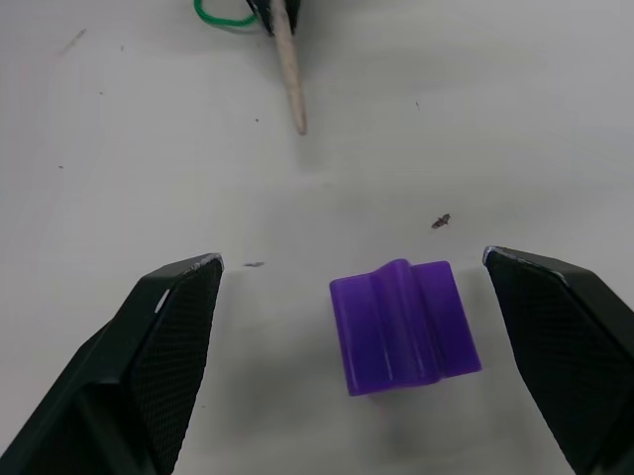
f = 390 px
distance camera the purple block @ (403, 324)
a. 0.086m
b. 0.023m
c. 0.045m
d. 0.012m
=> a.
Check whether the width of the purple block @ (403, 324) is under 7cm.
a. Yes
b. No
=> a.
